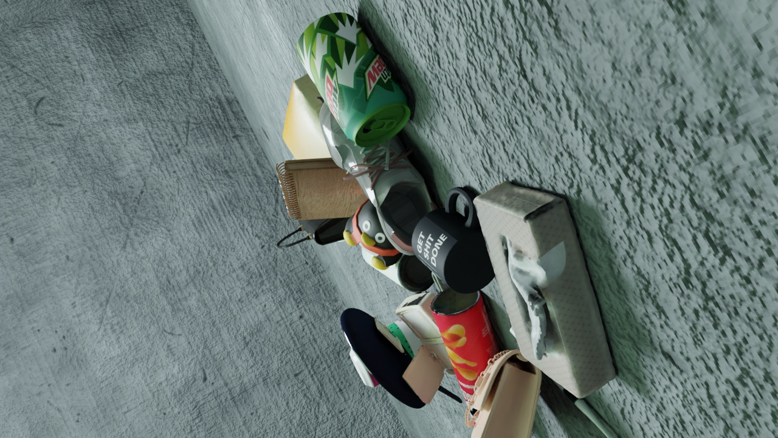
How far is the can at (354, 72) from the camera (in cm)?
65.3
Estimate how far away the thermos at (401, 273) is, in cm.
94.8
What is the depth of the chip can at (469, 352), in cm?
75.9
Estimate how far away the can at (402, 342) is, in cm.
107.3
